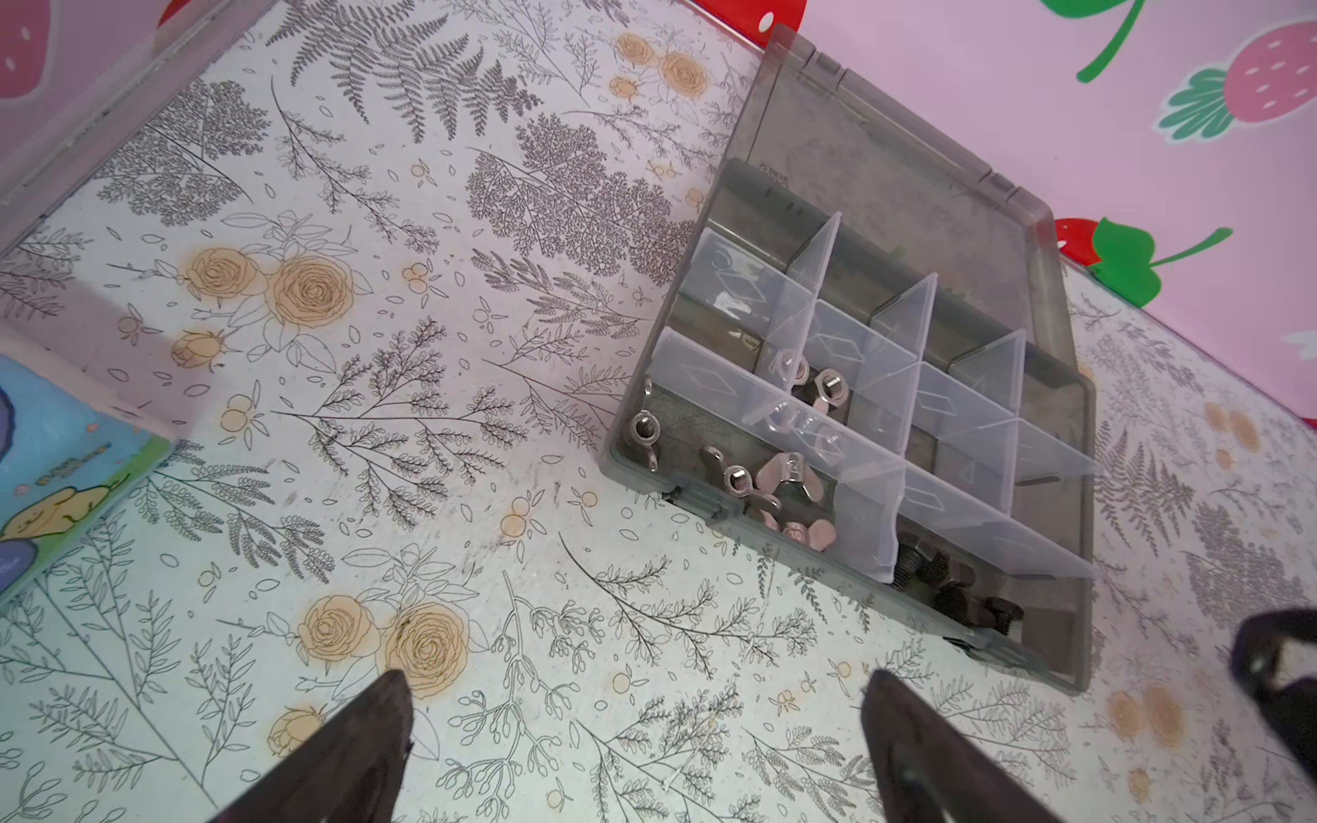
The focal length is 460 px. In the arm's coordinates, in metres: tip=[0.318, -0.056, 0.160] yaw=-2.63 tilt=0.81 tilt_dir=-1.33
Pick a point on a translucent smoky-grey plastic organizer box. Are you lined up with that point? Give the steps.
Translucent smoky-grey plastic organizer box: pixel (871, 261)
Going straight down, the gripper lands at: (552, 633)
Offset right in the picture ~ 0.193 m
Offset up in the picture ~ 0.211 m
Picture right, in the arm's axes = (cos(yaw), sin(yaw)) = (cos(-2.63), sin(-2.63)) = (-0.872, -0.490)
Picture up, in the arm's axes = (-sin(yaw), cos(yaw)) = (0.490, -0.872)
Move = offset right * picture right + offset up * picture up = 0.193 * (-0.872, -0.490) + 0.211 * (0.490, -0.872) = (-0.065, -0.279) m
New position = tip + move = (0.318, -0.056) + (-0.065, -0.279) = (0.253, -0.335) m
Length of the move = sqrt((-0.065)**2 + (-0.279)**2) = 0.286 m
Lined up (within 0.02 m)? 0.286 >= 0.02, so no
